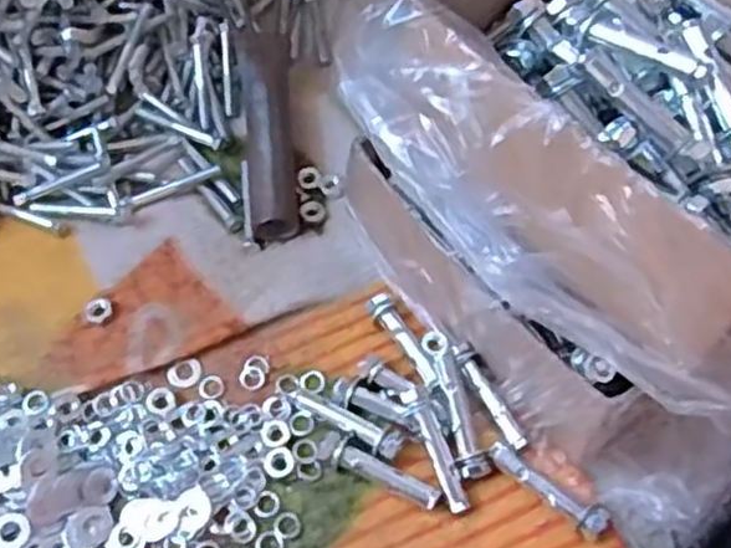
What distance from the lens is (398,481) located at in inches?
16.02

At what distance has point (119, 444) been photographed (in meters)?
0.410

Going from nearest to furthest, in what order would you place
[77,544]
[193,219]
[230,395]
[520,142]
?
[520,142] → [77,544] → [230,395] → [193,219]

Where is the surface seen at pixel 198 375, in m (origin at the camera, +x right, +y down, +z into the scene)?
(-0.083, 0.050, 0.437)

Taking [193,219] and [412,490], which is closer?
[412,490]

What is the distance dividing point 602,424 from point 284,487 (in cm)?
14.3

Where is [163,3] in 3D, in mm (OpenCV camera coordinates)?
(-126, -169, 529)

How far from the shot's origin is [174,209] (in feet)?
1.565

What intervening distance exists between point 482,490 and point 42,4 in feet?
1.146

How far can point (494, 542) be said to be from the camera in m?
0.401

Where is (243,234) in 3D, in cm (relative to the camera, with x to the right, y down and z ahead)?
(-6.7, -2.2, 47.4)

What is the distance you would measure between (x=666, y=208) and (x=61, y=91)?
0.340 metres

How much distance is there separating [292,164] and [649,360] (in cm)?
22.9

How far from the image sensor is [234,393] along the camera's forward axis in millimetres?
432

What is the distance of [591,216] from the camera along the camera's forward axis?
322 mm

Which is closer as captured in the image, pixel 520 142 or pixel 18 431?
pixel 520 142

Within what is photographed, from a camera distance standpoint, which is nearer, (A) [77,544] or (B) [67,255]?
(A) [77,544]

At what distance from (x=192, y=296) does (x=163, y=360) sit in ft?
0.128

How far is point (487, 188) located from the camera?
1.043 ft

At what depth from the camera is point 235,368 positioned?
43.8 centimetres

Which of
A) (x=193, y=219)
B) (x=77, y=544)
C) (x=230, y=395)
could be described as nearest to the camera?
(x=77, y=544)

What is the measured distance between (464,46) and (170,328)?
213mm

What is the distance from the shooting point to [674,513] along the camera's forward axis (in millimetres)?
390
